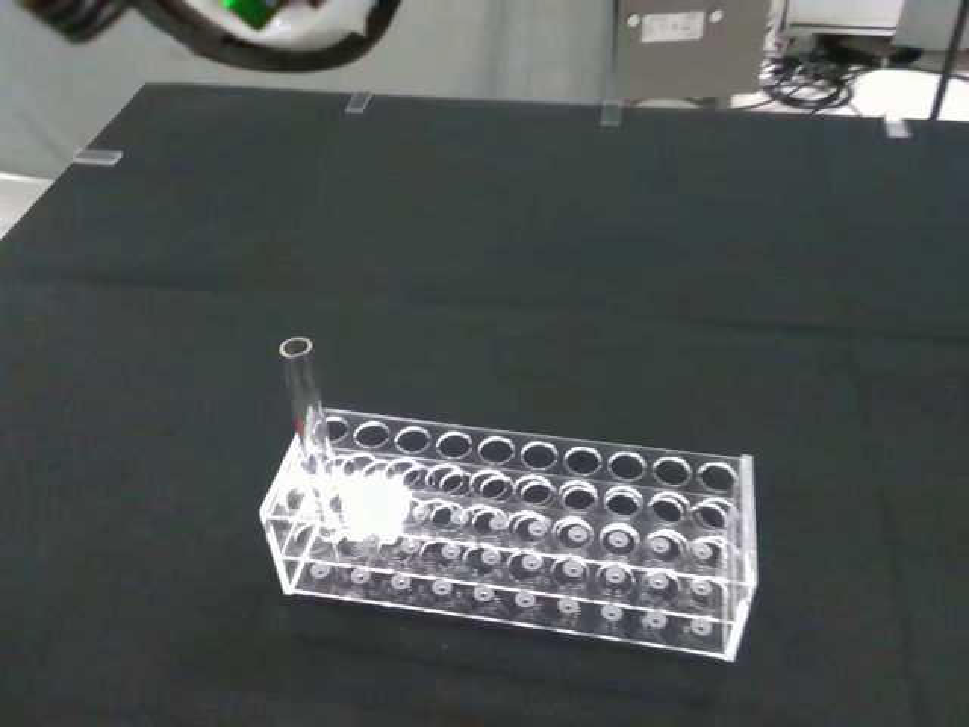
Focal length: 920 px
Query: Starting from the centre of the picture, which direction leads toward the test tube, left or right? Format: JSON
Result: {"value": "left"}
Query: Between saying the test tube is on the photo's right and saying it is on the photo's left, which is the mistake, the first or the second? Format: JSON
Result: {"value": "the first"}
